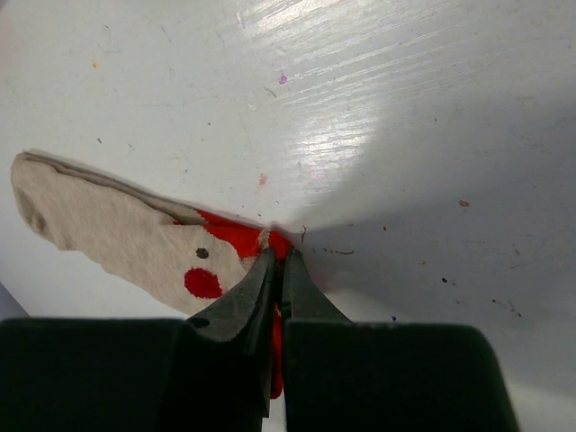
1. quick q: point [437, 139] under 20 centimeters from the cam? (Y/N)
Y
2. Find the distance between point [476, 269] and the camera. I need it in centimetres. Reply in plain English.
Point [476, 269] appears at a camera distance of 11.1 centimeters.
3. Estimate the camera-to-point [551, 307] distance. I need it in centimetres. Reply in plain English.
Point [551, 307] has a depth from the camera of 10.5 centimeters.
